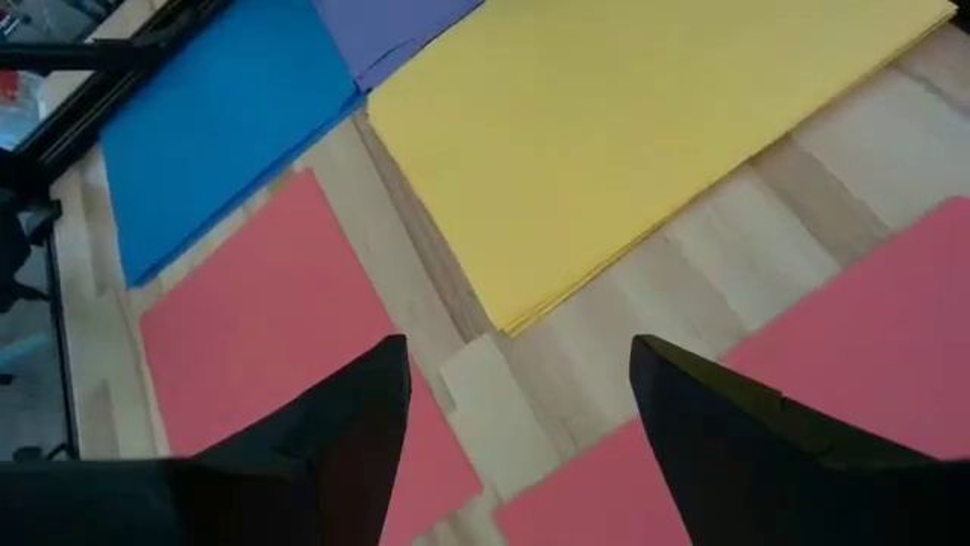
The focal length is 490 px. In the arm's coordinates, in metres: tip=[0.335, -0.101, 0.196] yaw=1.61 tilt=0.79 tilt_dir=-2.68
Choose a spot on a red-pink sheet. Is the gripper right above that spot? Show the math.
Red-pink sheet: pixel (275, 316)
Going straight down, the gripper lands at: (631, 416)
Offset right in the picture ≈ -0.276 m
Offset up in the picture ≈ 0.086 m
Picture right, in the arm's axes = (cos(yaw), sin(yaw)) = (cos(1.61), sin(1.61)) = (-0.039, 0.999)
Picture up, in the arm's axes = (-sin(yaw), cos(yaw)) = (-0.999, -0.039)
Move = offset right × picture right + offset up × picture up = -0.276 × (-0.039, 0.999) + 0.086 × (-0.999, -0.039) = (-0.075, -0.279) m
New position = tip + move = (0.335, -0.101) + (-0.075, -0.279) = (0.260, -0.380) m
Distance to move = √((-0.075)² + (-0.279)²) = 0.289 m
Lined up (within 0.02 m)? 0.289 ≥ 0.02, so no
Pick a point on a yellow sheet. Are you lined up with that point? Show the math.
Yellow sheet: pixel (581, 106)
Going straight down, the gripper lands at: (631, 416)
Offset right in the picture ≈ -0.012 m
Offset up in the picture ≈ 0.207 m
Picture right, in the arm's axes = (cos(yaw), sin(yaw)) = (cos(1.61), sin(1.61)) = (-0.039, 0.999)
Picture up, in the arm's axes = (-sin(yaw), cos(yaw)) = (-0.999, -0.039)
Move = offset right × picture right + offset up × picture up = -0.012 × (-0.039, 0.999) + 0.207 × (-0.999, -0.039) = (-0.206, -0.020) m
New position = tip + move = (0.335, -0.101) + (-0.206, -0.020) = (0.129, -0.121) m
Distance to move = √((-0.206)² + (-0.020)²) = 0.207 m
Lined up (within 0.02 m)? 0.207 ≥ 0.02, so no
